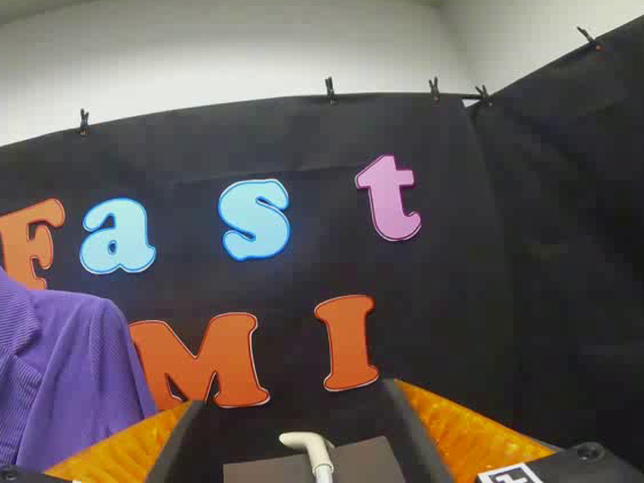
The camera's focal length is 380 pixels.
Q: From this vantage point, how far off is the small square marker at pixel (511, 481), in mm?
A: 66 mm
Q: From this vantage point, how far off is the purple jacket at pixel (54, 384), in mm?
A: 301 mm
Q: From this vantage point, how far off is pixel (365, 286), in mm?
A: 1104 mm
